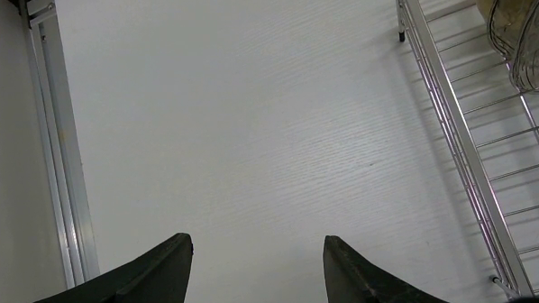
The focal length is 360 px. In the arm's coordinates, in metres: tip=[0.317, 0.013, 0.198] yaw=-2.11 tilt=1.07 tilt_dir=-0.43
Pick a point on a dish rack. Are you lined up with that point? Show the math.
Dish rack: at (502, 132)
Where the gripper would land if lowered straight down: (305, 256)
Gap right in the image ≈ 0.175 m
Gap up in the image ≈ 0.106 m
Image right, in the arm's axes = (cos(yaw), sin(yaw)) = (cos(-2.11), sin(-2.11)) = (-0.513, -0.858)
Image up, in the arm's axes = (-sin(yaw), cos(yaw)) = (0.858, -0.513)
Move = gap right · image right + gap up · image up = 0.175 · (-0.513, -0.858) + 0.106 · (0.858, -0.513) = (0.001, -0.205) m
New position = tip + move = (0.317, 0.013) + (0.001, -0.205) = (0.318, -0.192) m
Length of the move = √(0.001² + (-0.205)²) = 0.205 m
Lined up (within 0.02 m)? 0.205 ≥ 0.02, so no
